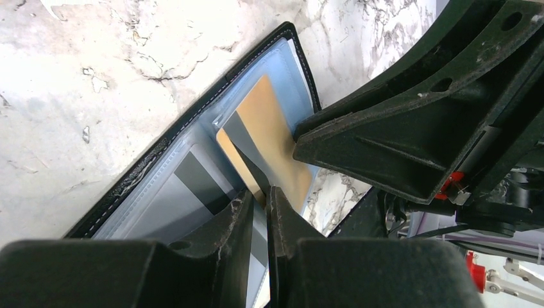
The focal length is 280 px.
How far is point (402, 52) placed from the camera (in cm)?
37.1

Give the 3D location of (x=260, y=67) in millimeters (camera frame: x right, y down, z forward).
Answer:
(-8, -51, 156)

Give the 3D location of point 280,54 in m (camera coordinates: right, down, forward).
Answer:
(0.004, -0.063, 0.170)

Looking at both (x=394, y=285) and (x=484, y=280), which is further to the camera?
(x=484, y=280)

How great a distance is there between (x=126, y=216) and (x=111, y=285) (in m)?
0.087

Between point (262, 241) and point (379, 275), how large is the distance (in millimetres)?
144

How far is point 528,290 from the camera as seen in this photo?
3.622 feet

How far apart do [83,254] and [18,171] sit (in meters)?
0.073

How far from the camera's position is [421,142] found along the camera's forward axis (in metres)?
0.150

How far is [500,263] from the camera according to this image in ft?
3.891

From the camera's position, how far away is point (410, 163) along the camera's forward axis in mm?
159

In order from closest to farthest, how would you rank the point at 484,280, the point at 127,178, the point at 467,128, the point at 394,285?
the point at 394,285 < the point at 127,178 < the point at 467,128 < the point at 484,280

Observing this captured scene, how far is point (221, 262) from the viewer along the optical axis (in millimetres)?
64

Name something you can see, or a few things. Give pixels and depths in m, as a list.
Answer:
- grey card [186,186]: 0.128 m
- gold card [269,135]: 0.164 m

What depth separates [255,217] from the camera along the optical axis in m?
0.161

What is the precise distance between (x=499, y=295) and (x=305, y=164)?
5.047ft

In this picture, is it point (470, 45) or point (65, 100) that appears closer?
point (65, 100)

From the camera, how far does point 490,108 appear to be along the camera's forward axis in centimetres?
12.5
